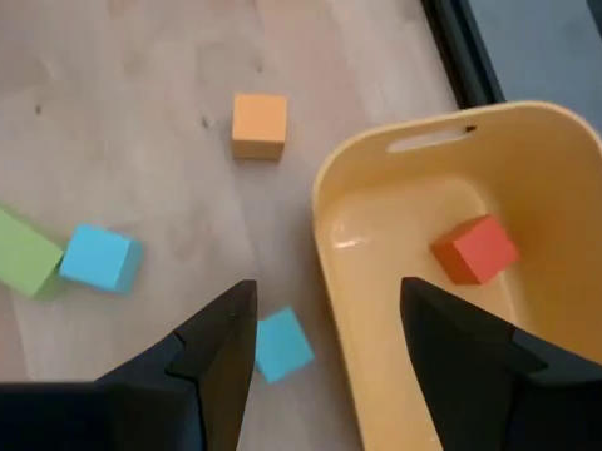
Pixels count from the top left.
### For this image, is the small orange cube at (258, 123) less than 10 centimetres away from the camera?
no

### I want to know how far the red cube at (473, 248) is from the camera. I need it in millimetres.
230 millimetres

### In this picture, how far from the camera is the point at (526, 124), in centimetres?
20.4 centimetres

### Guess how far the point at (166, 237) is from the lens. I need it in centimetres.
24.0 centimetres

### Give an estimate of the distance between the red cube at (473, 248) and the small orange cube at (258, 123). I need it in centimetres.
13.9 centimetres

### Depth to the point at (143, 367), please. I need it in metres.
0.061 metres

